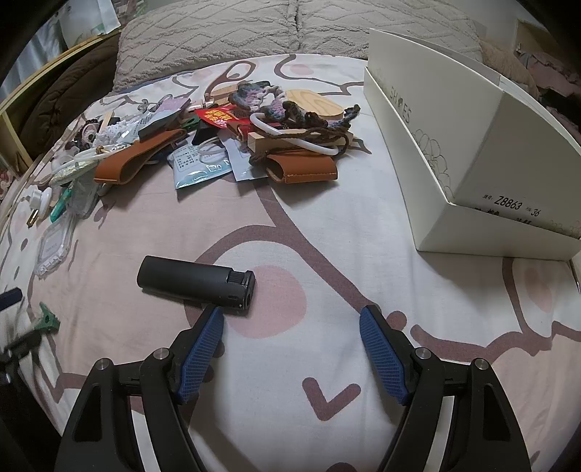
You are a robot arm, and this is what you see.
Operator: Pulling a string tight with the white shoebox as the anchor and the brown leather pouch as the far end, which way does it stretch in the image, right or left?
Robot: Left
Operator: If a fog effect that thickens with distance were added to this image, which of the white shoebox or the black lighter would stay more clearly visible?
Robot: The white shoebox
Operator: To put the brown leather pouch on the opposite side of the white shoebox in the camera's view, should it be moved right or left?
Robot: Right
Operator: Placing a thin print of this photo face up on a lightbox and looking down, which side would the black lighter appear on: right or left?
Robot: Left
Operator: Would it be a mistake to say the brown leather pouch is farther from the camera than the white shoebox?
Robot: No
Operator: Suppose the black lighter gets nudged to the left in the picture; would it end up more centred?
Robot: No
